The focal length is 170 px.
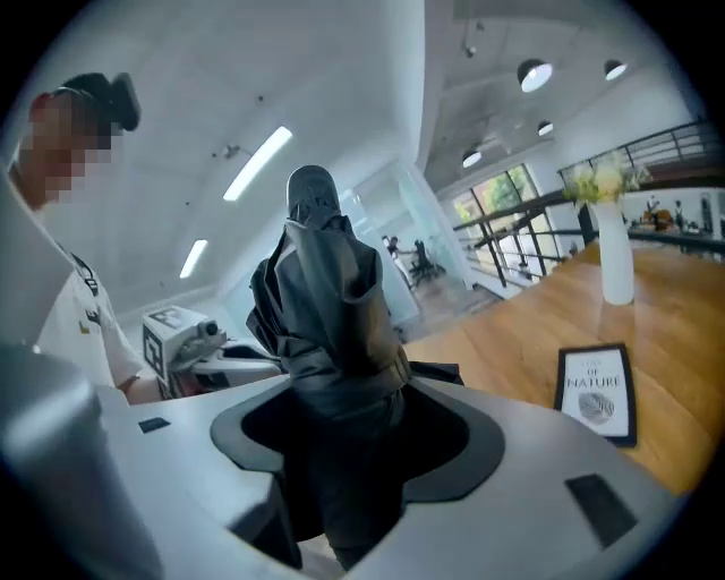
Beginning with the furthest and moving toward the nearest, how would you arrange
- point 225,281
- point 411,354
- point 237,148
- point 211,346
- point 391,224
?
point 391,224 > point 225,281 > point 237,148 > point 411,354 > point 211,346

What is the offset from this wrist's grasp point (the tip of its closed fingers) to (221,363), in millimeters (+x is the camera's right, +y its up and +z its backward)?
(-147, -27, -41)

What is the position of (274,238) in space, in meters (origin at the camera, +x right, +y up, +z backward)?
(-1.613, 0.942, -2.883)

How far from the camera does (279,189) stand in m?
2.592

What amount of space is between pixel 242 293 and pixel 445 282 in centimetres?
450.4

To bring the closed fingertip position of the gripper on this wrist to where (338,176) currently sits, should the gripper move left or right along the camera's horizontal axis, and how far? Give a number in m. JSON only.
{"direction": "left", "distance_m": 0.382}

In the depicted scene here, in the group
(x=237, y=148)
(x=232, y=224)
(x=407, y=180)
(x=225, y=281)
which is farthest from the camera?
(x=225, y=281)

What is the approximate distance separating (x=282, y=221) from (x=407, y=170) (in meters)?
2.233

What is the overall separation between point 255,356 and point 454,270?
3090 millimetres

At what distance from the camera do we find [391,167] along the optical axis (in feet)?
7.744

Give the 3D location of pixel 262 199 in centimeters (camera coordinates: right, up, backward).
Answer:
(-184.1, 165.0, -267.9)

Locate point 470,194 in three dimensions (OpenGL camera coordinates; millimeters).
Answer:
(3650, 3223, -4786)

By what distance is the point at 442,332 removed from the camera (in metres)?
0.590

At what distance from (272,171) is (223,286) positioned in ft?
9.653

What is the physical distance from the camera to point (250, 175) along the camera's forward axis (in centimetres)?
159.5

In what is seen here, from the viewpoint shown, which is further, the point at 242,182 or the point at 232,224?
the point at 232,224

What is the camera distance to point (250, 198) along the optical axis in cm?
267.3

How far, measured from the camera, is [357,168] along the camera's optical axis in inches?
92.34

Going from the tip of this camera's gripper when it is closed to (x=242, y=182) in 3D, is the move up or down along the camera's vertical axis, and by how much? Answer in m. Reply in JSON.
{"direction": "up", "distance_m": 1.344}

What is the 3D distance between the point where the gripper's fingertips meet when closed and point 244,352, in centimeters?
17.6

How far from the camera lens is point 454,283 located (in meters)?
3.037

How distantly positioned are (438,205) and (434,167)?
275.3cm

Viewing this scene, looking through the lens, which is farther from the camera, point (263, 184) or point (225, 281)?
point (225, 281)

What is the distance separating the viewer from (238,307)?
144.01 inches

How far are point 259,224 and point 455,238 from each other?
134.36 inches

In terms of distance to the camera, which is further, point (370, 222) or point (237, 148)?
point (370, 222)

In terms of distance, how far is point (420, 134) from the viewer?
1.513m
